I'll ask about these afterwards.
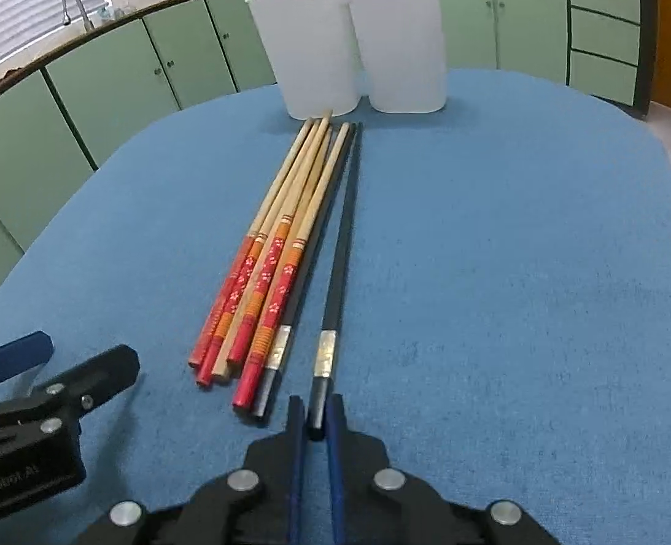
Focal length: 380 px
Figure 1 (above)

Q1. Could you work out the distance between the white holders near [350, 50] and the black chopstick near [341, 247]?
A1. 7.4 in

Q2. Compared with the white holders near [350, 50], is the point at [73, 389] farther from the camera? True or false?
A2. false

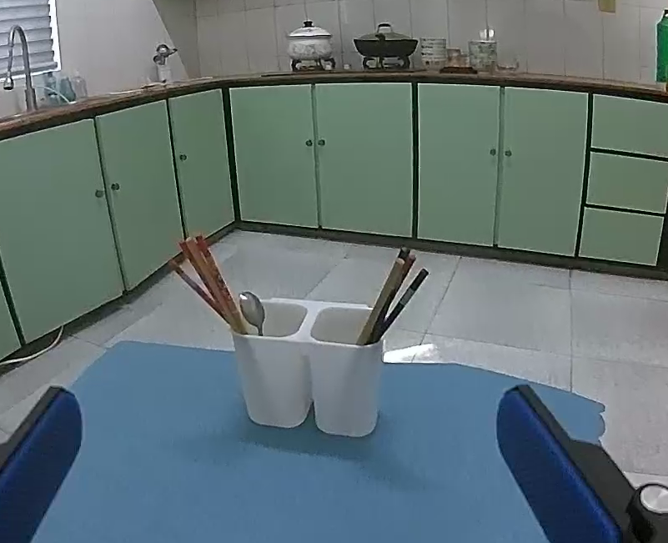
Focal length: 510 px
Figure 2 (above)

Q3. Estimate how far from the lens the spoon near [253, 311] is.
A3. 20.9 in

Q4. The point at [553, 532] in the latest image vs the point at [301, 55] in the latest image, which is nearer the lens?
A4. the point at [553, 532] in the latest image

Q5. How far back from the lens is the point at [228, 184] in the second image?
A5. 97.7 in

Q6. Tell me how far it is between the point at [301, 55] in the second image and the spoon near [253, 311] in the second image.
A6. 82.2 in

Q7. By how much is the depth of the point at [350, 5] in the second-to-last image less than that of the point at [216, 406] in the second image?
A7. 13.3 in

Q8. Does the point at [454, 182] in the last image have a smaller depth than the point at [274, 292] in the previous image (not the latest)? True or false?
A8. false

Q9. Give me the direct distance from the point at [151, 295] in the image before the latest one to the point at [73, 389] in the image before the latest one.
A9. 3.5 in

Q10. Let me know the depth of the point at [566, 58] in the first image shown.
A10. 53.3 in

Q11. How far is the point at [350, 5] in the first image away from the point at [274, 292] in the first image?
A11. 8.8 in

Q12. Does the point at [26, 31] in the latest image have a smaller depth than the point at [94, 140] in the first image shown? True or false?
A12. false

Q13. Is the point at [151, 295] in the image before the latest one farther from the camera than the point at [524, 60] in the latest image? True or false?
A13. false

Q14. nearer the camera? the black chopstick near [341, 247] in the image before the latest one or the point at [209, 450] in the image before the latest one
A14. the point at [209, 450] in the image before the latest one

